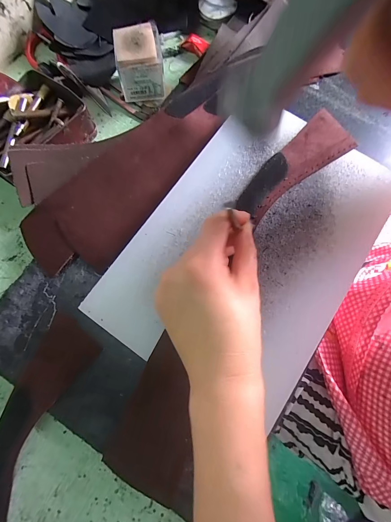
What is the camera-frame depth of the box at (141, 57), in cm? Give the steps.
Edge pixels: (133, 25), (144, 101)
Real size across the view ≈ 9.7 cm
Size in pixels = √((144 − 133)² + (101 − 25)²) = 77 px
Focal length ≈ 270 px
Depth = focal length × real size ÷ size in pixels = 270 × 9.7 ÷ 77 = 34.0 cm
